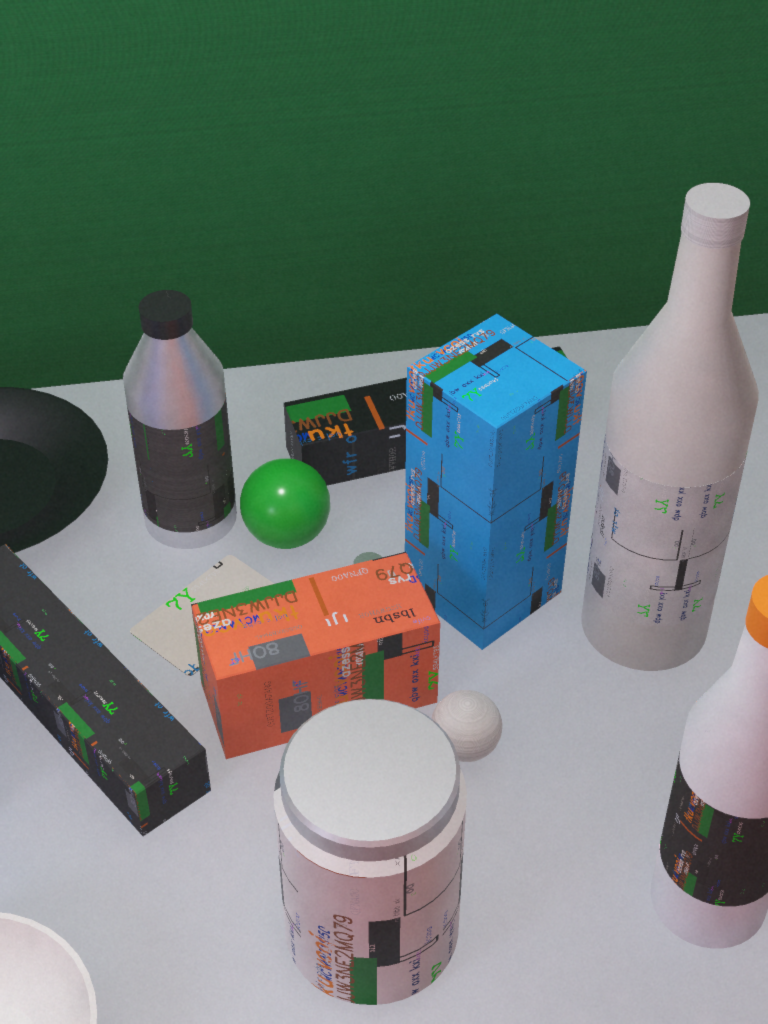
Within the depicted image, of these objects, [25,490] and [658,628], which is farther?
[25,490]

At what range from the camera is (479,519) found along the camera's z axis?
2.858ft

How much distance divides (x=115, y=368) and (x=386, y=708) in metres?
0.60

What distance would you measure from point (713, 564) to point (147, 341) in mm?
346

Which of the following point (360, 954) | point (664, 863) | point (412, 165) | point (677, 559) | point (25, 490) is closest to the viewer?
point (360, 954)

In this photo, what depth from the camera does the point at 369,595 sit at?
34.48 inches

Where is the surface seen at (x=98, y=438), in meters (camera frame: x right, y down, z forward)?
(-0.189, -0.049, 1.046)

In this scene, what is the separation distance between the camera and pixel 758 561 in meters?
0.99

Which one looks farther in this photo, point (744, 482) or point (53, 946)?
point (744, 482)

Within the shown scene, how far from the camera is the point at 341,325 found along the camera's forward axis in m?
1.27

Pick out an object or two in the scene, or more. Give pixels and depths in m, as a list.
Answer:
- jar (370, 850): 0.683 m

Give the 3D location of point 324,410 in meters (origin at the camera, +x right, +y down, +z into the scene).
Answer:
(-0.039, -0.066, 1.032)

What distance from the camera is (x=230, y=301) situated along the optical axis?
123.2 centimetres

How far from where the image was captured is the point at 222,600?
87.3 cm

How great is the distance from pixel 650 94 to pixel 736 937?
2.094 ft

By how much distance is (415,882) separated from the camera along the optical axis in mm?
704

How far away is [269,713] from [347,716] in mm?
147

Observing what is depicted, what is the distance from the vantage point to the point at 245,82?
110.3cm
